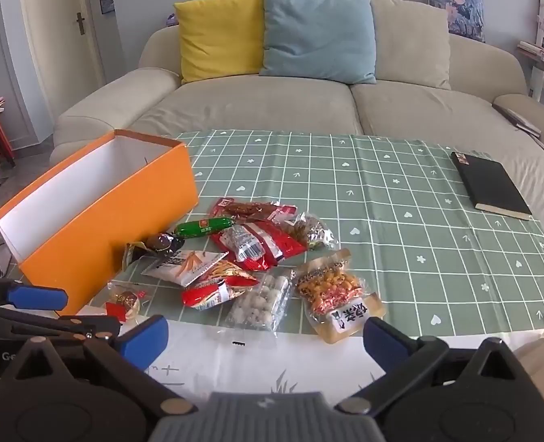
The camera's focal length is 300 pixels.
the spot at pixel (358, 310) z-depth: 320 millimetres
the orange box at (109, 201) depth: 346 millimetres
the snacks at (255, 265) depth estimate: 355 millimetres
